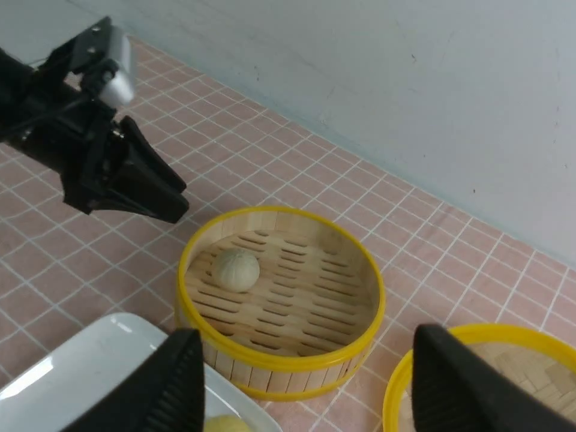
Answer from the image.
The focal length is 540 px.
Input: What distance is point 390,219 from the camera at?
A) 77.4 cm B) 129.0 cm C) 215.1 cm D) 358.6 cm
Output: A
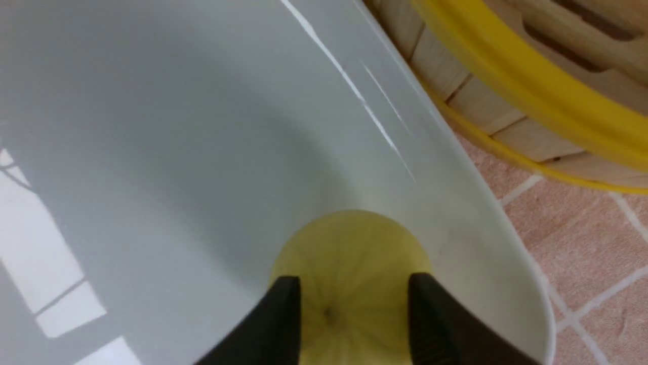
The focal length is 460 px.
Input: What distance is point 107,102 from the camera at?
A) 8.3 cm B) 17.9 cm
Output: B
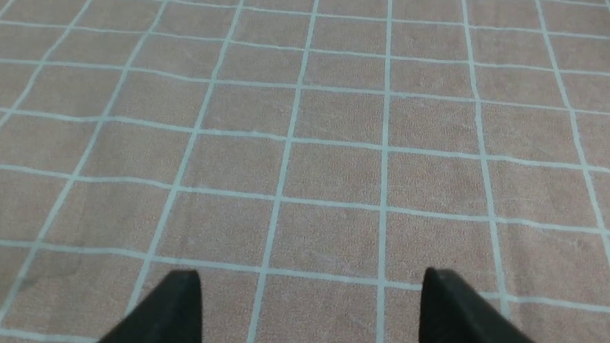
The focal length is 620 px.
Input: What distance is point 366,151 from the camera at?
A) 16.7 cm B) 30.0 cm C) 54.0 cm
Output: B
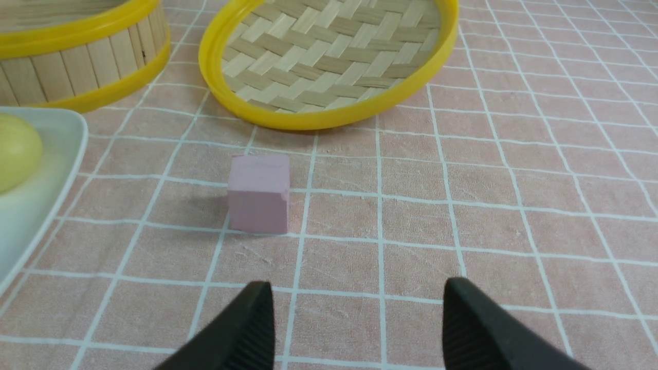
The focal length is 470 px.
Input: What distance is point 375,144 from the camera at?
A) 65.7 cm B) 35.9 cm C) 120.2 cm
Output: B
